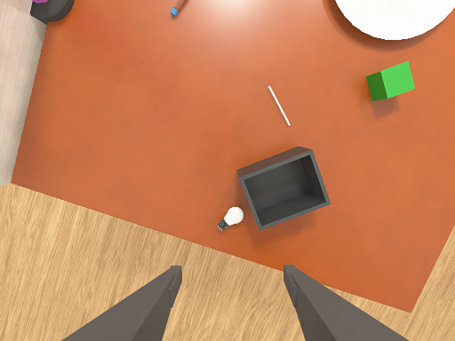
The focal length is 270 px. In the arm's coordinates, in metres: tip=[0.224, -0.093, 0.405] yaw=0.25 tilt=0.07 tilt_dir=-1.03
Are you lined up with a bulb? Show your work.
Bulb: at (231, 218)
Where the gripper would land: (228, 179)
Gap right in the image ≈ 0.005 m
Gap up in the image ≈ -0.061 m
Image right, in the arm's axes = (cos(yaw), sin(yaw)) = (cos(0.25), sin(0.25)) = (0.969, 0.247)
Image up, in the arm's axes = (-sin(yaw), cos(yaw)) = (-0.247, 0.969)
Move = gap right · image right + gap up · image up = 0.005 · (0.969, 0.247) + (-0.061) · (-0.247, 0.969) = (0.020, -0.058) m
New position = tip + move = (0.224, -0.093) + (0.020, -0.058) = (0.244, -0.151) m
Length of the move = √(0.020² + (-0.058)²) = 0.061 m
Lined up (within 0.02 m)? 0.061 ≥ 0.02, so no
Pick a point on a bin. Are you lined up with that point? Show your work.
Bin: at (283, 186)
Where the gripper would land: (228, 179)
Gap right in the image ≈ 0.099 m
Gap up in the image ≈ -0.014 m
Image right, in the arm's axes = (cos(yaw), sin(yaw)) = (cos(0.25), sin(0.25)) = (0.969, 0.247)
Image up, in the arm's axes = (-sin(yaw), cos(yaw)) = (-0.247, 0.969)
Move = gap right · image right + gap up · image up = 0.099 · (0.969, 0.247) + (-0.014) · (-0.247, 0.969) = (0.099, 0.011) m
New position = tip + move = (0.224, -0.093) + (0.099, 0.011) = (0.323, -0.082) m
Length of the move = √(0.099² + 0.011²) = 0.100 m
Lined up (within 0.02 m)? 0.100 ≥ 0.02, so no
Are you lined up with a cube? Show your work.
Cube: at (390, 82)
Where the gripper would land: (228, 179)
Gap right in the image ≈ 0.248 m
Gap up in the image ≈ 0.156 m
Image right, in the arm's axes = (cos(yaw), sin(yaw)) = (cos(0.25), sin(0.25)) = (0.969, 0.247)
Image up, in the arm's axes = (-sin(yaw), cos(yaw)) = (-0.247, 0.969)
Move = gap right · image right + gap up · image up = 0.248 · (0.969, 0.247) + 0.156 · (-0.247, 0.969) = (0.202, 0.212) m
New position = tip + move = (0.224, -0.093) + (0.202, 0.212) = (0.426, 0.119) m
Length of the move = √(0.202² + 0.212²) = 0.293 m
Lined up (within 0.02 m)? 0.293 ≥ 0.02, so no
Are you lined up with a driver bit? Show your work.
Driver bit: at (279, 106)
Where the gripper would land: (228, 179)
Gap right in the image ≈ 0.088 m
Gap up in the image ≈ 0.125 m
Image right, in the arm's axes = (cos(yaw), sin(yaw)) = (cos(0.25), sin(0.25)) = (0.969, 0.247)
Image up, in the arm's axes = (-sin(yaw), cos(yaw)) = (-0.247, 0.969)
Move = gap right · image right + gap up · image up = 0.088 · (0.969, 0.247) + 0.125 · (-0.247, 0.969) = (0.054, 0.143) m
New position = tip + move = (0.224, -0.093) + (0.054, 0.143) = (0.278, 0.050) m
Length of the move = √(0.054² + 0.143²) = 0.153 m
Lined up (within 0.02 m)? 0.153 ≥ 0.02, so no
